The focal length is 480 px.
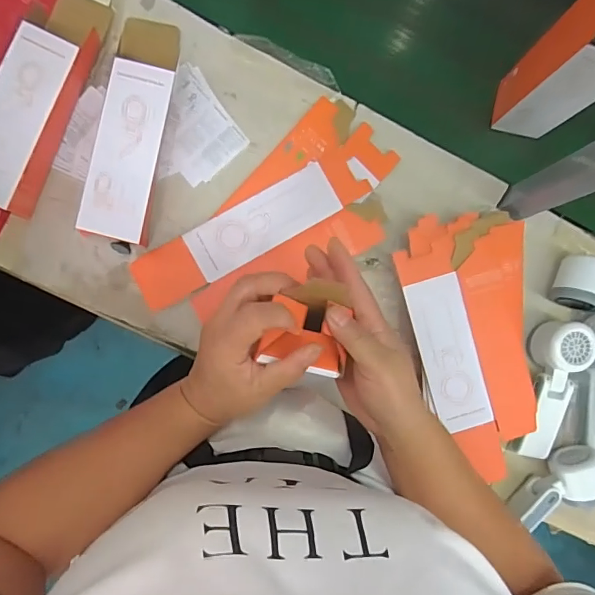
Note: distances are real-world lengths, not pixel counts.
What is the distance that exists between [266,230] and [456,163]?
0.24 meters

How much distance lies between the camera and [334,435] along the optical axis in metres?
0.40

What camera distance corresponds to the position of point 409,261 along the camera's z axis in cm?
53.1

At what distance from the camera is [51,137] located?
51.6cm

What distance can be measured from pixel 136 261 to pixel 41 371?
2.859ft

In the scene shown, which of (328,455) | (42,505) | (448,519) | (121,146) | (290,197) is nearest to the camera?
(42,505)

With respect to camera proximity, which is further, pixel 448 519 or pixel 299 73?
pixel 299 73

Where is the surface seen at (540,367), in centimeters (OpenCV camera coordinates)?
(29.3, 8.6, 56.7)

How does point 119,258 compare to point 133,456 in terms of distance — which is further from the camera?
point 119,258

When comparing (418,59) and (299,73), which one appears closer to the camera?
(299,73)

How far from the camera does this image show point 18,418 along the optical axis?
1216mm

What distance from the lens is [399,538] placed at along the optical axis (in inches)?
8.61

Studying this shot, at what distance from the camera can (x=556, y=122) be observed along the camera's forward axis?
0.55 m

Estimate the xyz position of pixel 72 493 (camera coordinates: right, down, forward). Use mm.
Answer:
(-155, 136, 320)

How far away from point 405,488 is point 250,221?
1.086ft

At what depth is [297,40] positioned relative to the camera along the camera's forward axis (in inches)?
29.50

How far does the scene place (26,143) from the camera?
19.11 inches

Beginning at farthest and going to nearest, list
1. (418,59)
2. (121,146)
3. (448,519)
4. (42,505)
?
(418,59) → (121,146) → (448,519) → (42,505)

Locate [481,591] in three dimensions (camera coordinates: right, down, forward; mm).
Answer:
(88, 141, 215)

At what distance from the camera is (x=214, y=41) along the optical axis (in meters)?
0.55

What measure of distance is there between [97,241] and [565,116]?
53.4 cm

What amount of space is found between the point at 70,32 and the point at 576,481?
2.484ft

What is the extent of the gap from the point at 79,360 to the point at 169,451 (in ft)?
3.33
